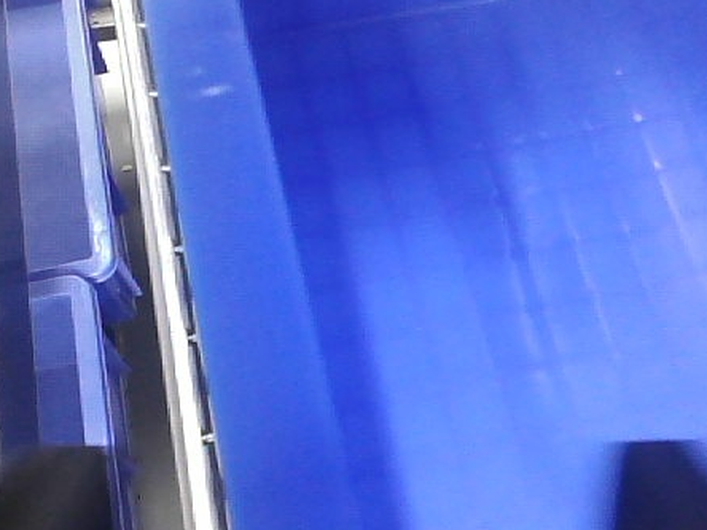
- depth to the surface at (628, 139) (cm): 31.4
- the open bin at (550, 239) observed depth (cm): 29.6
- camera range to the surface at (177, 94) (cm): 17.2
